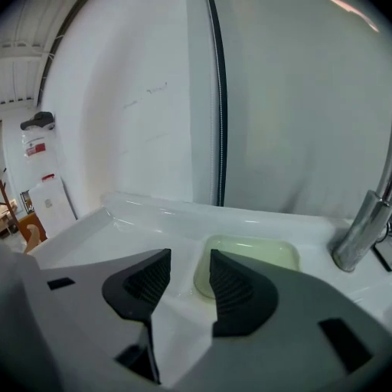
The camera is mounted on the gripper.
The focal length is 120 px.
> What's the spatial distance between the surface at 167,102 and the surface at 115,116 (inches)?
It comes to 5.6 in.
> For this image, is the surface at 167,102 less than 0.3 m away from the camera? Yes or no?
yes
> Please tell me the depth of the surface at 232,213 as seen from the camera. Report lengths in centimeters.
18.3 cm, roughly.
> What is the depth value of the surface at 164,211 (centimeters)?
I'd say 20.5 cm.
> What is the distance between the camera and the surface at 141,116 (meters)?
The surface at 141,116 sits about 0.171 m away.
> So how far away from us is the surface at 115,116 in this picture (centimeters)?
About 19.1 cm from the camera.
